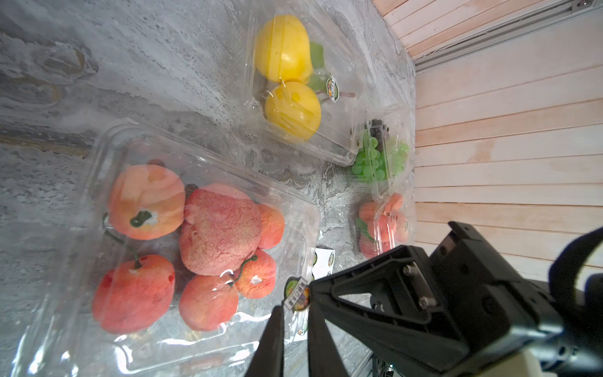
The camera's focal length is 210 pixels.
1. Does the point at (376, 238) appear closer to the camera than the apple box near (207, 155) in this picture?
No
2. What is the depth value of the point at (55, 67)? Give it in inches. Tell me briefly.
5.2 in from the camera.
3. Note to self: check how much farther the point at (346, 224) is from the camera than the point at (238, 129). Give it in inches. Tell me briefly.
I'd say 6.2 in.
